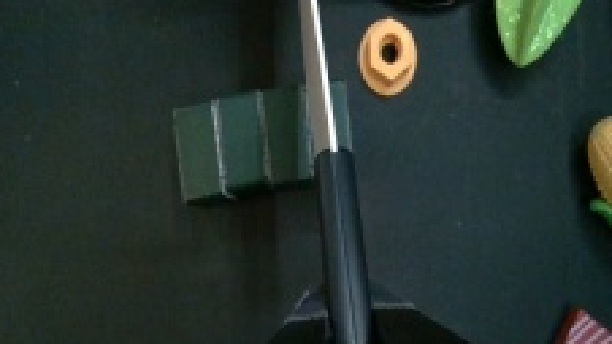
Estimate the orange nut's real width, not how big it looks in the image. That'd be about 1.2in.
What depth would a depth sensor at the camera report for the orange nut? The camera is 9.5in from the orange nut.
